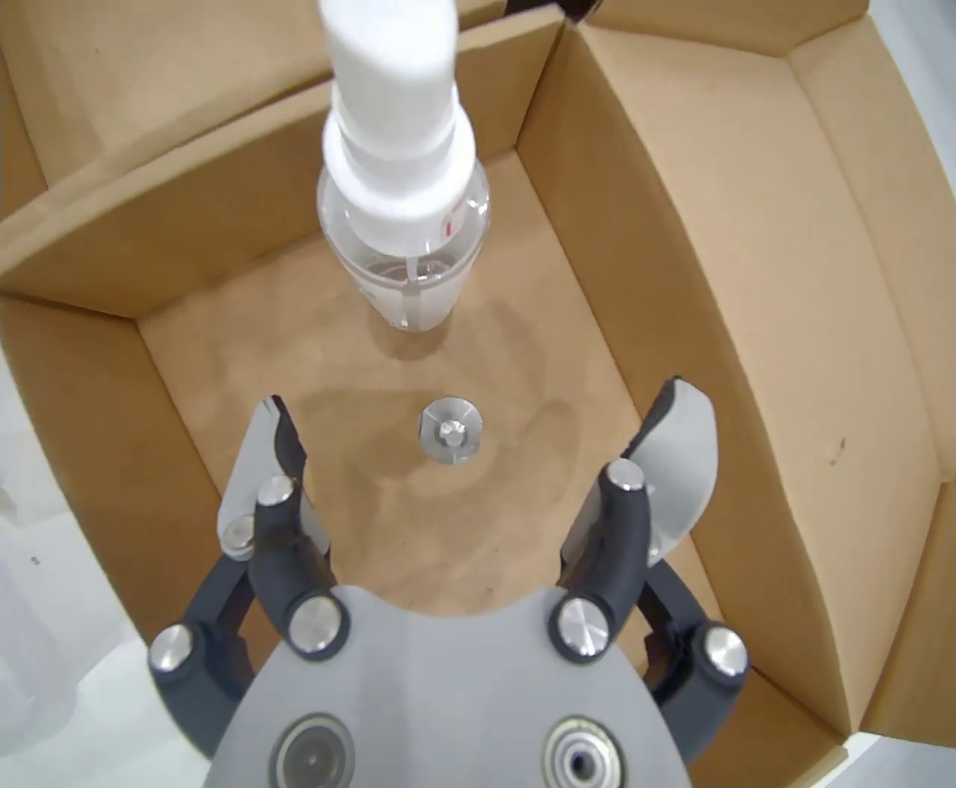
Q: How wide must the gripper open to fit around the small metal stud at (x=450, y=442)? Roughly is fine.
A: It measures about 3 cm.
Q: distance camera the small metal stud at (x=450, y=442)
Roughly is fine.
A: 18 cm, roughly.
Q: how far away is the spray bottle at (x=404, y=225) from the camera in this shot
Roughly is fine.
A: 7 cm or so.
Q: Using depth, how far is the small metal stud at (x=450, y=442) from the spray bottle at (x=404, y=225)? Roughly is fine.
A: About 13 cm apart.
